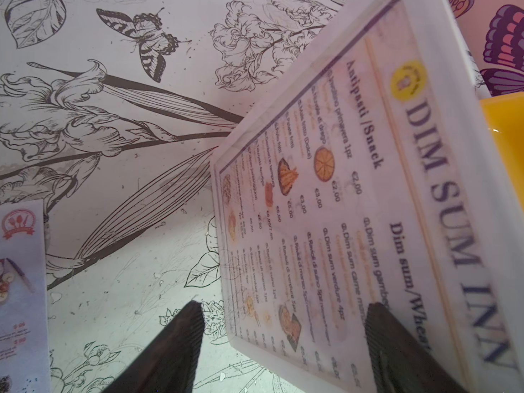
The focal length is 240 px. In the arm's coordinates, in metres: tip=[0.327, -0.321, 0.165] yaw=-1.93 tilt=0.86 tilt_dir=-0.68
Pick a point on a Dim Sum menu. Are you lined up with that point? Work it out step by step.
Dim Sum menu: at (4, 243)
Where the gripper would land, going straight down: (240, 292)
Offset right in the image ≈ -0.177 m
Offset up in the image ≈ 0.034 m
Image right, in the arm's axes = (cos(yaw), sin(yaw)) = (cos(-1.93), sin(-1.93)) = (-0.352, -0.936)
Image up, in the arm's axes = (-sin(yaw), cos(yaw)) = (0.936, -0.352)
Move = offset right × image right + offset up × image up = -0.177 × (-0.352, -0.936) + 0.034 × (0.936, -0.352) = (0.094, 0.154) m
New position = tip + move = (0.327, -0.321) + (0.094, 0.154) = (0.421, -0.167) m
Distance to move = √(0.094² + 0.154²) = 0.180 m
Lined up (within 0.02 m)? 0.180 ≥ 0.02, so no
